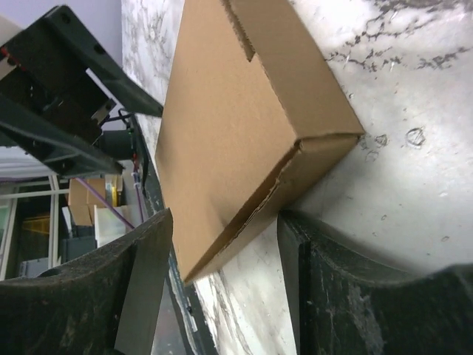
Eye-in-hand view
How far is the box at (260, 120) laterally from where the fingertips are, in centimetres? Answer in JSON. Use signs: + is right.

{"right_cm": 1.5}

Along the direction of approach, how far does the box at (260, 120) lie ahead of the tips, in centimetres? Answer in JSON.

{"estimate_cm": 0.5}

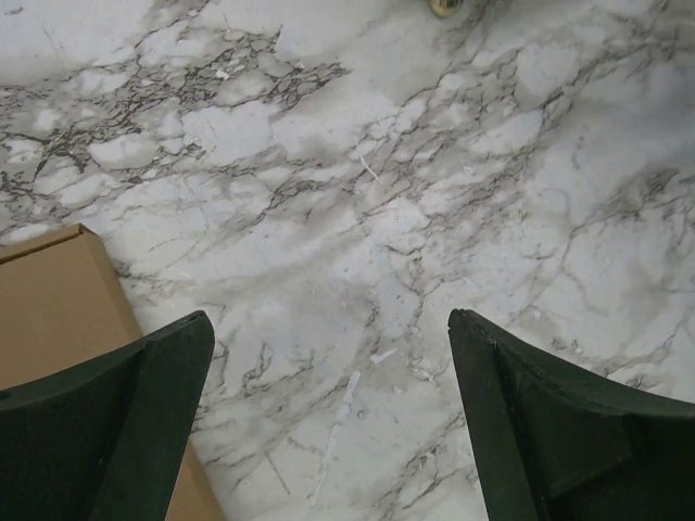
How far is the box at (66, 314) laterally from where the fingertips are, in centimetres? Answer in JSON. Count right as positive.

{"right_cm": -14.4}

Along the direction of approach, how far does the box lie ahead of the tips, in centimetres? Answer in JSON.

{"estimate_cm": 4.4}

